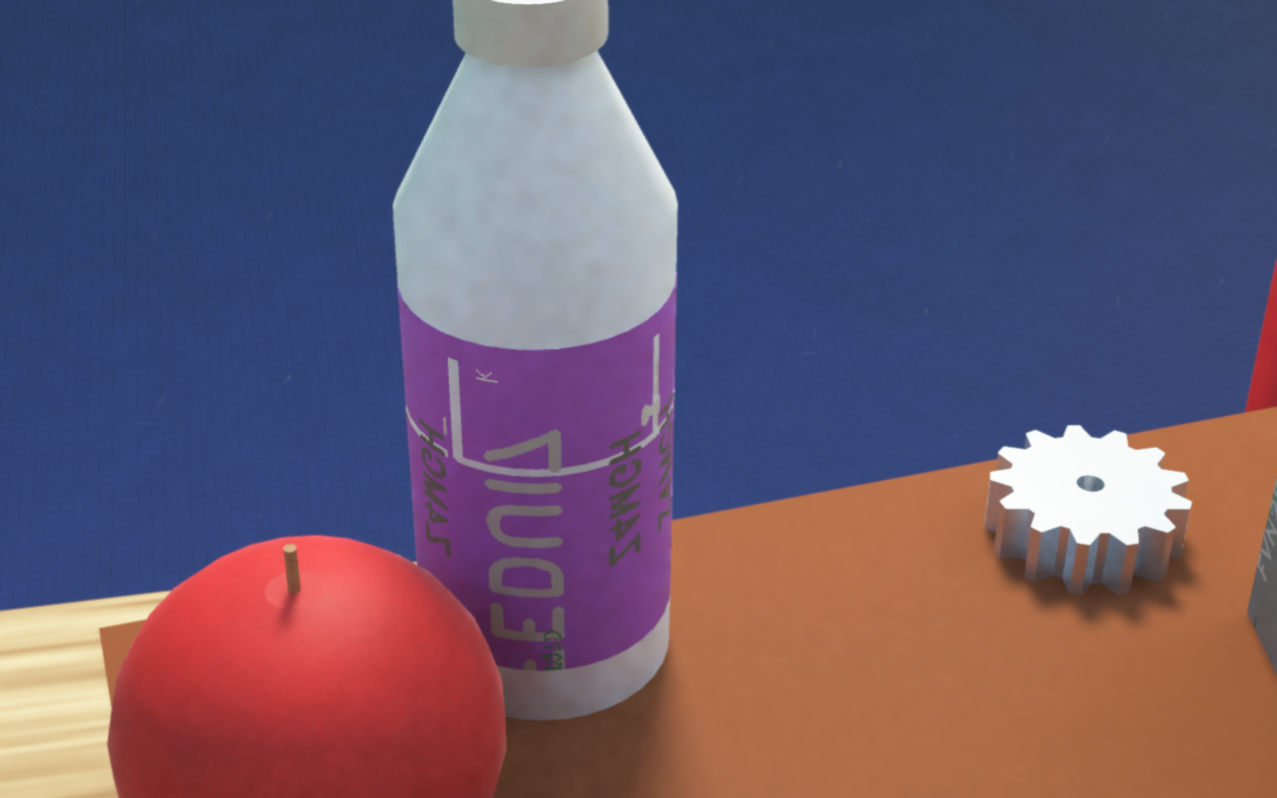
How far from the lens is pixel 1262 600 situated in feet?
1.643

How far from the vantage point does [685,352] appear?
6.508 ft

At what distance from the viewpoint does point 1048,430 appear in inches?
74.19

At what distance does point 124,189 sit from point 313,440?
1.693ft

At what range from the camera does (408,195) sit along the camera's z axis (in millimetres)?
428

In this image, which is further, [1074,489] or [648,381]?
[1074,489]

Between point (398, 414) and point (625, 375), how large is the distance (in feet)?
4.852

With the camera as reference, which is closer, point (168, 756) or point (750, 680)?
point (168, 756)

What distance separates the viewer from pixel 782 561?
0.528m

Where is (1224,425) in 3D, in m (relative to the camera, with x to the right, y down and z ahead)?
(0.159, 0.007, 0.577)

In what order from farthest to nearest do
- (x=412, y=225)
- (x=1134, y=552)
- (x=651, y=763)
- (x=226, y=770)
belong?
(x=1134, y=552)
(x=651, y=763)
(x=412, y=225)
(x=226, y=770)

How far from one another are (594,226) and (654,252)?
1.7 centimetres

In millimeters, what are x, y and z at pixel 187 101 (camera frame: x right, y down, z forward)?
(-510, -336, 2400)

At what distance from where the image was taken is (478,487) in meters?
0.446

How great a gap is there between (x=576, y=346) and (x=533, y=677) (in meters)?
0.088

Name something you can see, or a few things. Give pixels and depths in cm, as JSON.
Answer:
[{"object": "bottle", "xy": [542, 357], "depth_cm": 42.4}]

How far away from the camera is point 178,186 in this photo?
2.239 metres

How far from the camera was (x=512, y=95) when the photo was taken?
16.09 inches
